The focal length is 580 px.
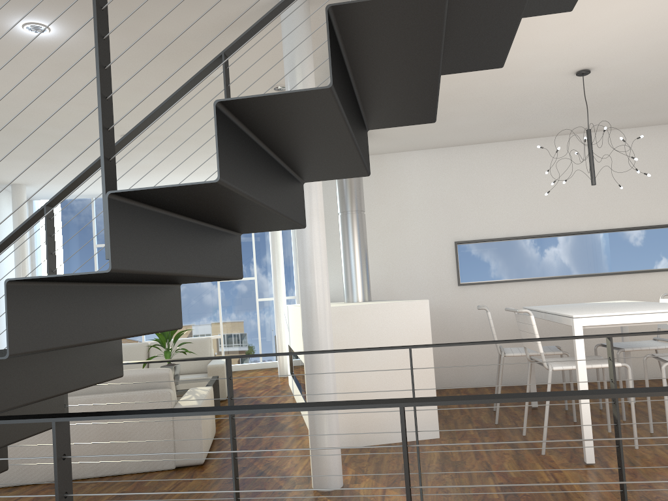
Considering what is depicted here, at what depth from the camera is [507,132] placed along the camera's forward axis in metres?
4.98

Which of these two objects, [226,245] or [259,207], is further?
[226,245]

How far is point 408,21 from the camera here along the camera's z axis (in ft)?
4.11

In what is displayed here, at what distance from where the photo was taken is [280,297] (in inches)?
268

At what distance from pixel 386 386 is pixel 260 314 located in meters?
4.52

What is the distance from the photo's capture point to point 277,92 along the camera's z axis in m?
1.17

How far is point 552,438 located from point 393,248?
2448 millimetres

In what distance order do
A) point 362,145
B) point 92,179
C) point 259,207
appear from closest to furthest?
1. point 259,207
2. point 362,145
3. point 92,179

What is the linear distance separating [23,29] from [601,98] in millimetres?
3744

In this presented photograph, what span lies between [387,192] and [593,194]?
1828 mm

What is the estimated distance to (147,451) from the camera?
127 inches

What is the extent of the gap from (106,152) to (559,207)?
15.4 feet

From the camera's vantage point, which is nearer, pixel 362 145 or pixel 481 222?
pixel 362 145

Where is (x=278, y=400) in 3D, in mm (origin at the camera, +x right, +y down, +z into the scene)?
(-499, 1217, 5232)

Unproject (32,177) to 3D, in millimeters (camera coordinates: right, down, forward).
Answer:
(-3240, -951, 6211)

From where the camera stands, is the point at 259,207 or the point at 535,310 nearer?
the point at 259,207

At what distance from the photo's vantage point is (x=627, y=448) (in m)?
3.04

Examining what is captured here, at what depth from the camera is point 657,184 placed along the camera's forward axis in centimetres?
507

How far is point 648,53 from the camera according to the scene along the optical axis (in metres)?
3.40

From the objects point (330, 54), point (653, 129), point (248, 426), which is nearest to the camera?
point (330, 54)

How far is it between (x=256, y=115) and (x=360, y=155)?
52 cm

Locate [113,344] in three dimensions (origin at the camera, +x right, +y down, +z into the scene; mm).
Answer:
(-807, 287, 2119)

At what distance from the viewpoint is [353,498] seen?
8.50ft
